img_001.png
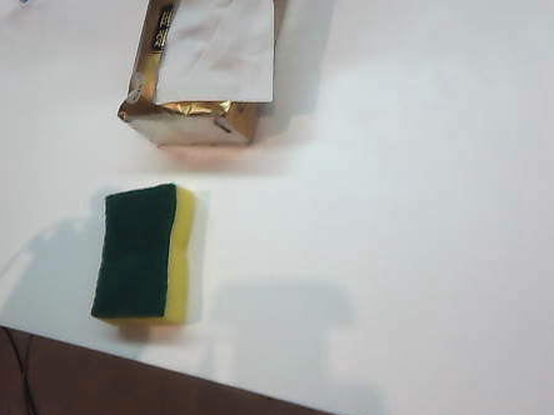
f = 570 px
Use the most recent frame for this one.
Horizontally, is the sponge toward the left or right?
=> left
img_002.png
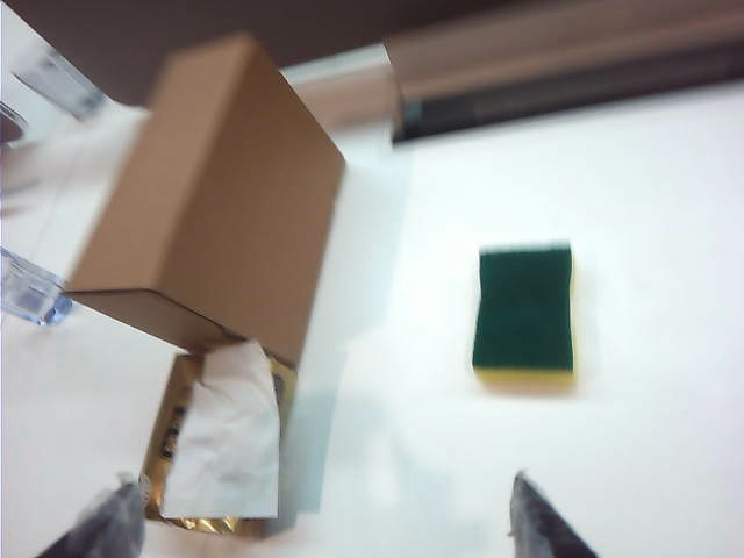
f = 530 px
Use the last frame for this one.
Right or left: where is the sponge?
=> right
